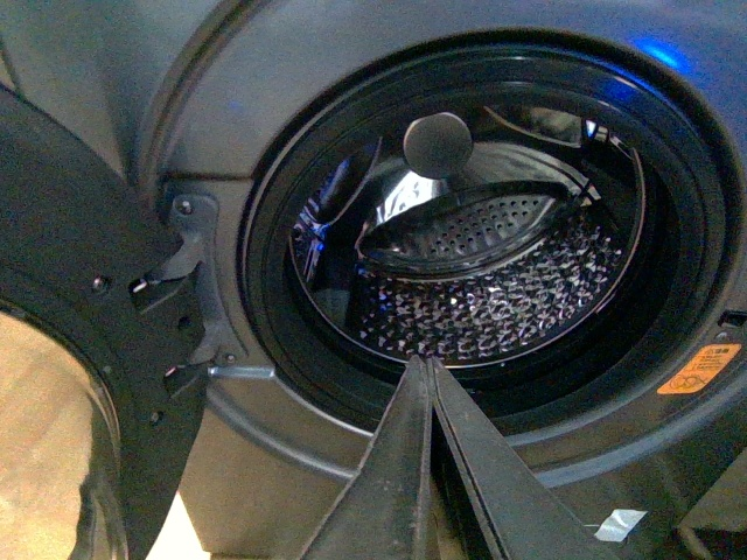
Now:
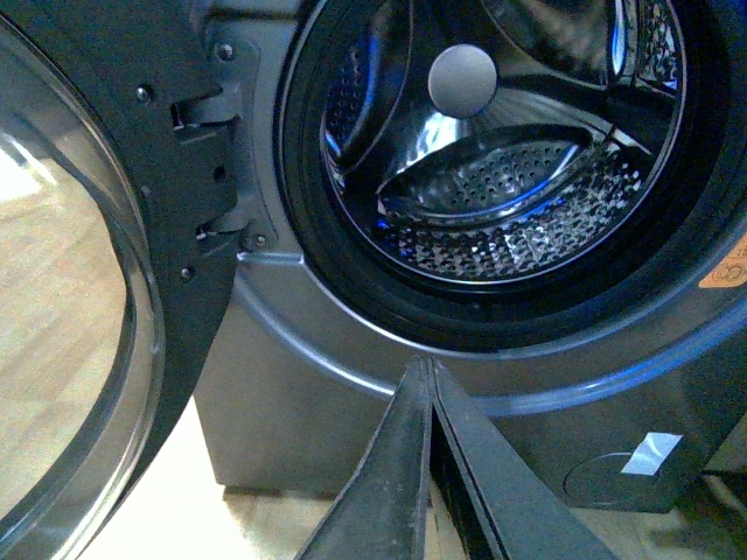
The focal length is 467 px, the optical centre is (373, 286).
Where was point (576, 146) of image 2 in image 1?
[552, 199]
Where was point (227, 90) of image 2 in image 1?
[187, 240]
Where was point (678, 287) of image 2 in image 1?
[639, 392]
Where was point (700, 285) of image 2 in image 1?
[659, 391]
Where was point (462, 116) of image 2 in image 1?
[438, 177]
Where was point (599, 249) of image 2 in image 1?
[565, 340]
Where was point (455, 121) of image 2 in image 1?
[432, 181]
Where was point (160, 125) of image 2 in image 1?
[119, 304]
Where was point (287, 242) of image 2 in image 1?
[257, 357]
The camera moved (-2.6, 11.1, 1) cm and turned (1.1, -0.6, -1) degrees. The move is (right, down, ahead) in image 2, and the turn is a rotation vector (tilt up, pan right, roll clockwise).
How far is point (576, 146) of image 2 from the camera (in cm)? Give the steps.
Match in image 1: (552, 199)
Lens distortion: small
With the camera's turn undone = (552, 199) rotated by (-1.1, 0.6, 1) degrees = (558, 211)
Disparity in y = 211 - 146 = 65 px
Pixels from centre = 211 - 286 = -75 px
Depth = (focal length × move down - pixels from centre × move ahead) / disparity = (467 × 11.1 - (-75) × 1) / 65 = (5183.7 - (-75)) / 65 = 5258.7 / 65 = 80.9 cm
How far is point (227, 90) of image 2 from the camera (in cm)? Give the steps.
Match in image 1: (187, 240)
Lens distortion: small
With the camera's turn undone = (187, 240) rotated by (-1.1, 0.6, 1) degrees = (194, 246)
Disparity in y = 246 - 90 = 156 px
Pixels from centre = 246 - 286 = -40 px
Depth = (focal length × move down - pixels from centre × move ahead) / disparity = (467 × 11.1 - (-40) × 1) / 156 = (5183.7 - (-40)) / 156 = 5223.7 / 156 = 33.5 cm
